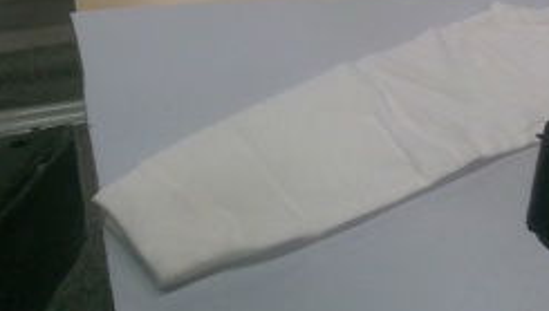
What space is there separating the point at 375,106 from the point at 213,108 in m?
0.101

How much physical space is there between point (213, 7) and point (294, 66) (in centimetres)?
9.2

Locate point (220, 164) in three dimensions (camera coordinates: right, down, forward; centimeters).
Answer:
(-2.8, 0.4, 25.3)

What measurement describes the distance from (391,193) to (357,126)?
5.3 cm

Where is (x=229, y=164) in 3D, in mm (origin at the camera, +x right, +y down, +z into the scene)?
(-24, 4, 254)

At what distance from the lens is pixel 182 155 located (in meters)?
0.254

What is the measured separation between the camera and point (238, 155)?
0.260 metres

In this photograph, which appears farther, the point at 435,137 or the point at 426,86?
the point at 426,86

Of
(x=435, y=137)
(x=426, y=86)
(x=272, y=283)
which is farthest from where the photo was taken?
(x=426, y=86)

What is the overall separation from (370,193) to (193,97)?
0.390ft

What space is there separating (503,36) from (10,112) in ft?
3.869

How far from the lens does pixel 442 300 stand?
0.214m

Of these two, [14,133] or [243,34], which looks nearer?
[243,34]

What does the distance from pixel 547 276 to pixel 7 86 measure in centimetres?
138.9

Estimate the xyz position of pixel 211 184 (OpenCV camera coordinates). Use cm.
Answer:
(-3.1, 1.4, 24.3)

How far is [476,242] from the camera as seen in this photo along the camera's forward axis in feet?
0.784

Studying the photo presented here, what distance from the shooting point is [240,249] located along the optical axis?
219mm

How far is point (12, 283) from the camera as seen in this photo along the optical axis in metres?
0.069

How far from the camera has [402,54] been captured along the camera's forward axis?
0.351 metres

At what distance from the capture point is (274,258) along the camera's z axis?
219 millimetres

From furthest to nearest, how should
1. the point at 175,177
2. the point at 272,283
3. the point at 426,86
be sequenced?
the point at 426,86
the point at 175,177
the point at 272,283

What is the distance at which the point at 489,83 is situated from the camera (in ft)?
1.107

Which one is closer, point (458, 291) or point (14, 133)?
point (458, 291)
